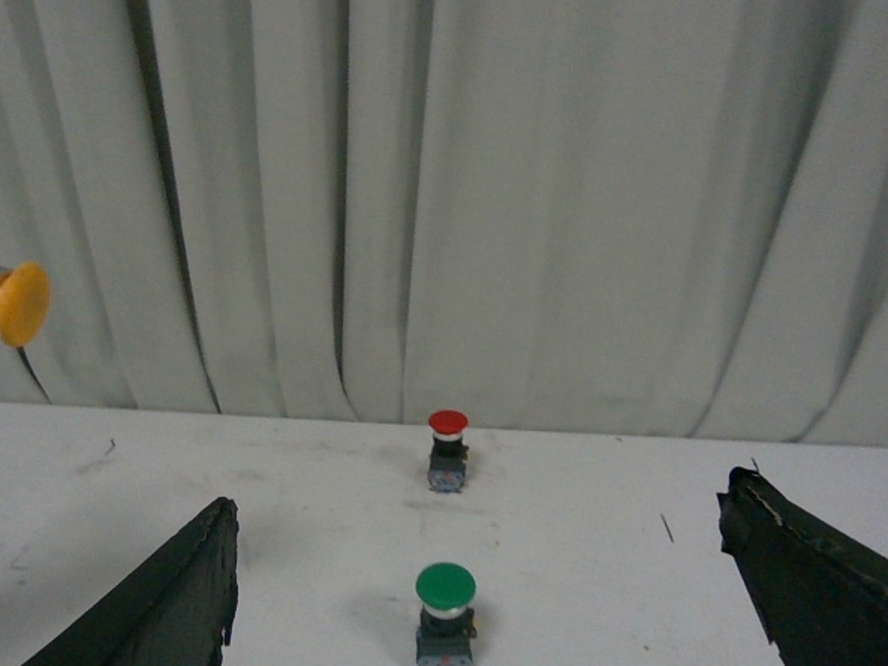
Projected onto the approach axis, the distance from the fingertips to the yellow button comes to 16cm.
The lateral offset of the yellow button from the gripper fingertips is 18cm to the left.
